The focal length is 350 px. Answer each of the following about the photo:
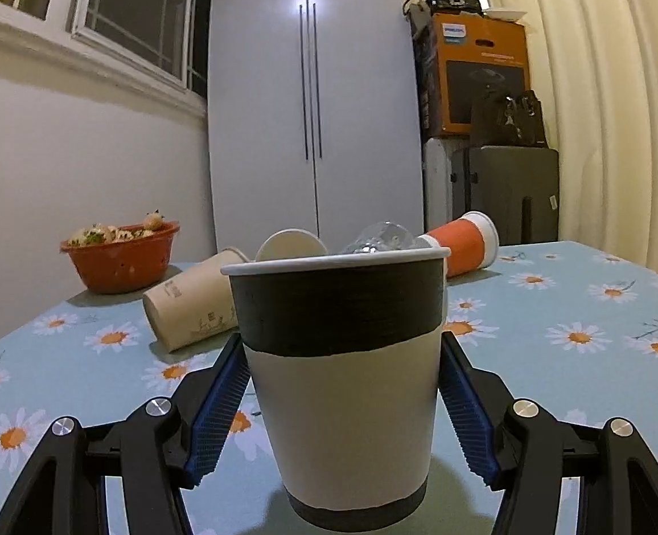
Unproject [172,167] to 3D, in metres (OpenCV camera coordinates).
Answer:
(-0.624, -0.390, 1.259)

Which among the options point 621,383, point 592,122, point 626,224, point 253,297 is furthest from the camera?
point 592,122

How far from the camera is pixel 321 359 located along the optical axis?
8.4 cm

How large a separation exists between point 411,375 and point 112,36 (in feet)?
4.086

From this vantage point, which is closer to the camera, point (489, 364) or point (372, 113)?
point (489, 364)

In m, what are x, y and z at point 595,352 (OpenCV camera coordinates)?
(0.191, 0.065, 0.195)

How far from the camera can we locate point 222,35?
142.3cm

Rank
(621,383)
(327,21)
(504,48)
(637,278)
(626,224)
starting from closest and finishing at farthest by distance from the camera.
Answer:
1. (621,383)
2. (637,278)
3. (626,224)
4. (504,48)
5. (327,21)

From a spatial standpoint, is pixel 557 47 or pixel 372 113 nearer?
pixel 557 47

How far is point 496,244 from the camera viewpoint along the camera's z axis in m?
0.389

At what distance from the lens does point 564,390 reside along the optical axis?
0.549ft

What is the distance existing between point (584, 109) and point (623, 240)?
0.473 meters

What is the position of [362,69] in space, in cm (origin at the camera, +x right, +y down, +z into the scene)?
(15.3, -93.1, 146.6)

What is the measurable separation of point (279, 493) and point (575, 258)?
1.649 feet

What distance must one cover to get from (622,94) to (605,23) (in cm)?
25.3

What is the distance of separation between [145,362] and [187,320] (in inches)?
1.97

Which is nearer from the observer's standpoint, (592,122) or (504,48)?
(592,122)

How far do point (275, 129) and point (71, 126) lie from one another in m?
1.026

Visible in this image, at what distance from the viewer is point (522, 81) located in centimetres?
118.1

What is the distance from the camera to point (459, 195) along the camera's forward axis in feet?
4.246

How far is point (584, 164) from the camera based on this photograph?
3.088 ft

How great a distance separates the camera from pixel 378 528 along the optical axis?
0.323ft

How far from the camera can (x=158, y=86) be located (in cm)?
104.9
